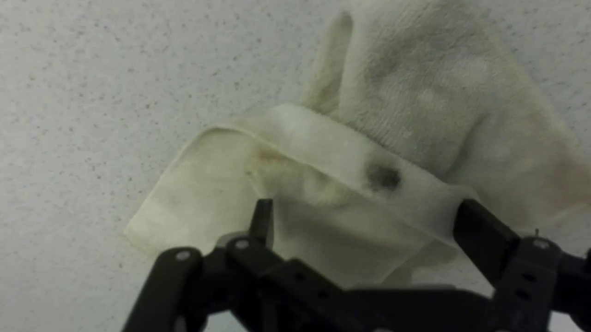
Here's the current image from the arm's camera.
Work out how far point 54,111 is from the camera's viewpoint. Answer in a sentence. The distance from the camera to point 54,111 is 20.0 centimeters.
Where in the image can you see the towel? 333,148
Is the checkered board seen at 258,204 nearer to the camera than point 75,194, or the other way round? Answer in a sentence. I can't answer that: there isn't a checkered board in the photo.
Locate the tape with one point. No tape in view, so I can't say.
